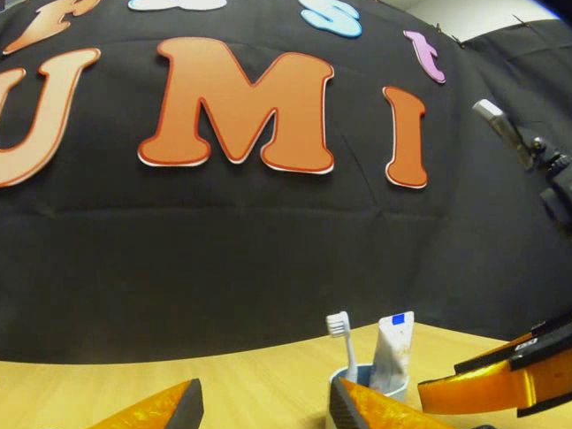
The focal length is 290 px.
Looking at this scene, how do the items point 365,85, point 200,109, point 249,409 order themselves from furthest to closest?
point 365,85, point 200,109, point 249,409

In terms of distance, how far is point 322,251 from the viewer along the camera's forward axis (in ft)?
1.97

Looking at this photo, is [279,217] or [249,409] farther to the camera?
[279,217]

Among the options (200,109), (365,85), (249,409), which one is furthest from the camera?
(365,85)

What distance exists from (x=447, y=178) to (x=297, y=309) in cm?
68.0

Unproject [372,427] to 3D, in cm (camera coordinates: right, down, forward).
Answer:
(3.7, 9.1, 7.6)

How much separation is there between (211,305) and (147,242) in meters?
0.18

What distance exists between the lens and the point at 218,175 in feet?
1.63

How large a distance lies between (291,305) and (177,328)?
9.54 inches

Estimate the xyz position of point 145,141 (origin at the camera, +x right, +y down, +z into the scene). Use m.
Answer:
(-0.236, -0.152, 0.434)

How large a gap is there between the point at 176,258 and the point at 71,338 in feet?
0.90

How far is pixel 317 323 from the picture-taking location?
23.49 inches

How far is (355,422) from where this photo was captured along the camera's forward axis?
8.3 cm

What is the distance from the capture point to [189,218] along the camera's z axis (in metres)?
0.47

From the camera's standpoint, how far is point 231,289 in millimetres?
507

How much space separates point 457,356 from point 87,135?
2.835 ft

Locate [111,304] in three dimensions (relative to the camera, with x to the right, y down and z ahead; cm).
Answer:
(-30.5, 16.8, 40.2)

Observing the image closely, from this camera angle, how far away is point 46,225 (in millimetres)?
355

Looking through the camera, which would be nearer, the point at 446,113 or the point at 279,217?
the point at 279,217

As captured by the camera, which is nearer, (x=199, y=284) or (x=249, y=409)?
(x=249, y=409)

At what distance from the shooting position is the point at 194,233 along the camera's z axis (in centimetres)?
47.9

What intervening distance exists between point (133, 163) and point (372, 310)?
667mm

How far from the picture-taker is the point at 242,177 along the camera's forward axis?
0.52 meters
